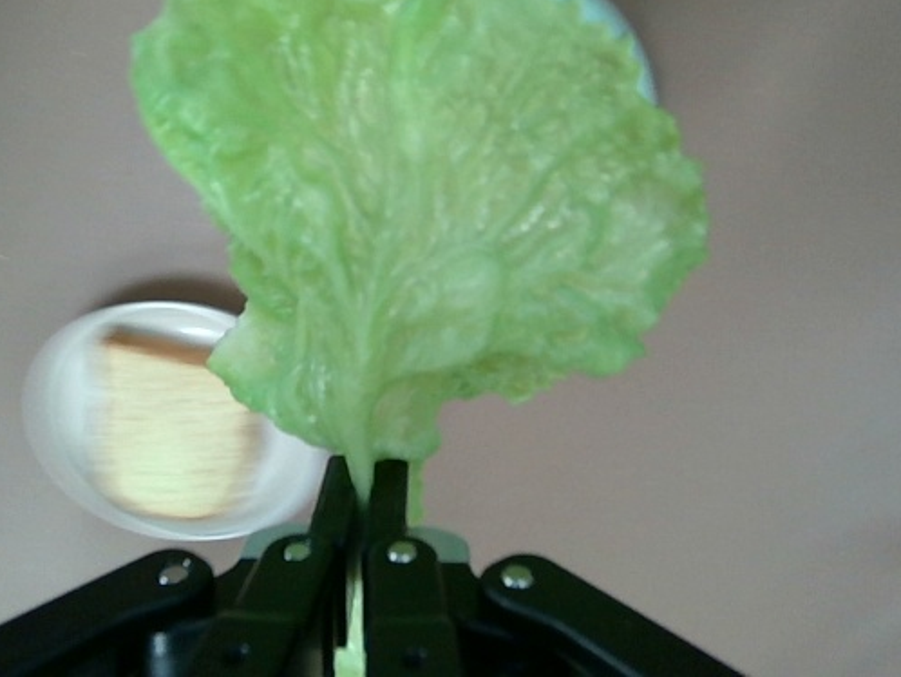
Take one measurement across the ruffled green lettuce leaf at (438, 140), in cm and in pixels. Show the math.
Real size ≈ 8.1 cm
Opposite edges: (238, 282), (603, 25)
Apparent size = √((603 − 238)² + (282 − 25)²) = 446 px
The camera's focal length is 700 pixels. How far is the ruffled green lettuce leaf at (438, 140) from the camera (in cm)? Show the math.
Depth = focal length × real size ÷ apparent size = 700 × 8.1 ÷ 446 = 12.7 cm
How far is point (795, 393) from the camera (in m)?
0.481
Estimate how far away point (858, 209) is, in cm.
42.9
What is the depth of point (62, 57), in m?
0.408
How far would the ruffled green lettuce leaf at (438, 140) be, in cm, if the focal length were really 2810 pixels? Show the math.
Depth = focal length × real size ÷ apparent size = 2810 × 8.1 ÷ 446 = 51.0 cm
